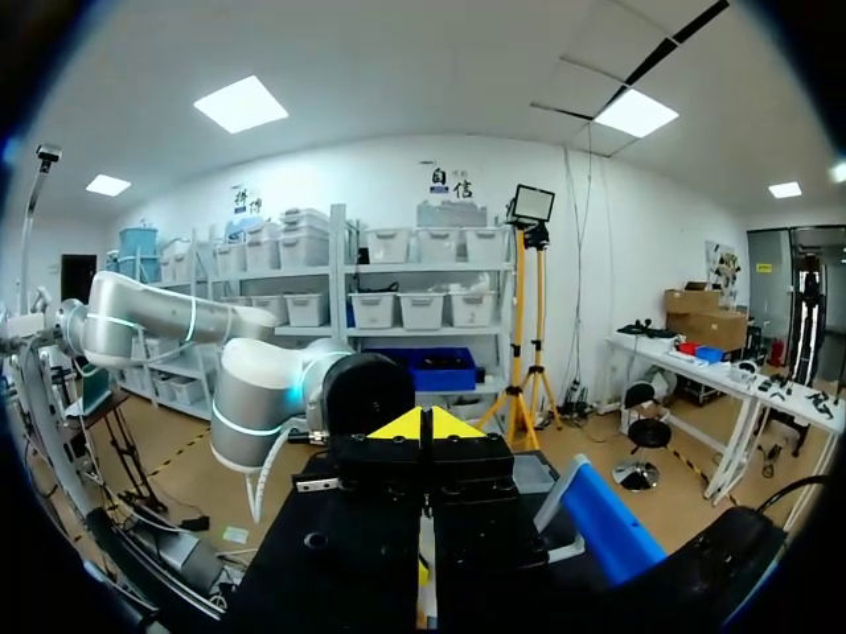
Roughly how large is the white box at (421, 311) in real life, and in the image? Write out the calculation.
Real size: about 24.6 cm
Opposite edges: (402, 311), (442, 311)
Size in the image = 442 - 402 = 40 px
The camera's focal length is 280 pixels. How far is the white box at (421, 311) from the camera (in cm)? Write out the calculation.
Distance = focal length * real size / size in the image = 280 * 24.6 / 40 = 172.2 cm
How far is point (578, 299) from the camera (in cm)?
234.0
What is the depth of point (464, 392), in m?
1.81
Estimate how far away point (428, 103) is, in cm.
171.7
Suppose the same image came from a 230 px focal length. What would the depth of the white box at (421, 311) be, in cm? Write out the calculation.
Distance = focal length * real size / size in the image = 230 * 24.6 / 40 = 141.4 cm
